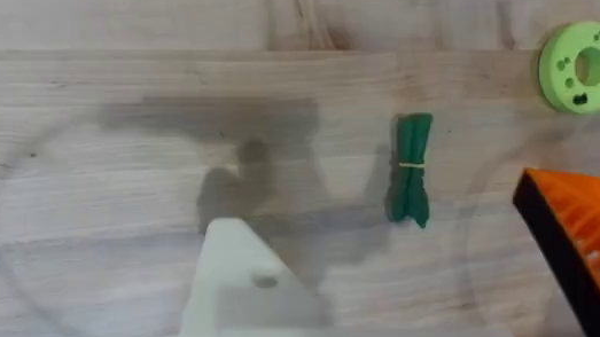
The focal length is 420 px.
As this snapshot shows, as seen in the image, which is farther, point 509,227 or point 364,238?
point 509,227

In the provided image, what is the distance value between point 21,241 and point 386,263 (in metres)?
0.293

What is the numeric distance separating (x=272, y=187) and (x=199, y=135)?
7.4 cm

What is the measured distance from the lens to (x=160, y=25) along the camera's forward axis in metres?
0.348

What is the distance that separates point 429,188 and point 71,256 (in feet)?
1.006

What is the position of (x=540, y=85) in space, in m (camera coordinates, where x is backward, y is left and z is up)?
(-0.414, -0.243, 0.084)

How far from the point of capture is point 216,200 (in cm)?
34.9

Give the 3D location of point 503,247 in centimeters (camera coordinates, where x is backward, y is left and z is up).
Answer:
(-40.3, -20.2, -7.8)

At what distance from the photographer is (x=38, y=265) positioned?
0.320m

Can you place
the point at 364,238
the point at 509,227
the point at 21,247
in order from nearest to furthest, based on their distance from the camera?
the point at 21,247 < the point at 364,238 < the point at 509,227

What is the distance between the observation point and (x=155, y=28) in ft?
1.138

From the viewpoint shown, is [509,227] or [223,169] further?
[509,227]

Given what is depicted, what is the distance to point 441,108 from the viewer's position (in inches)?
15.58

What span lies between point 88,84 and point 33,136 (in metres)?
0.056

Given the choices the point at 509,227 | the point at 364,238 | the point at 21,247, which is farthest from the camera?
the point at 509,227

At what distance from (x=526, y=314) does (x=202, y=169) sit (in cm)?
34.7

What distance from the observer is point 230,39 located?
35.9cm

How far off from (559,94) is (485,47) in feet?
0.276

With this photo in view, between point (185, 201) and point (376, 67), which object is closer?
point (185, 201)

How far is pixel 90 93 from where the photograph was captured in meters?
0.333

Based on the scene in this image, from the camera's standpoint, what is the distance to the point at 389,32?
38.9 centimetres

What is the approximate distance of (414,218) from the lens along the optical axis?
365mm

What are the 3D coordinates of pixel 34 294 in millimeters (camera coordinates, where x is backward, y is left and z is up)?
(-319, 197, -94)
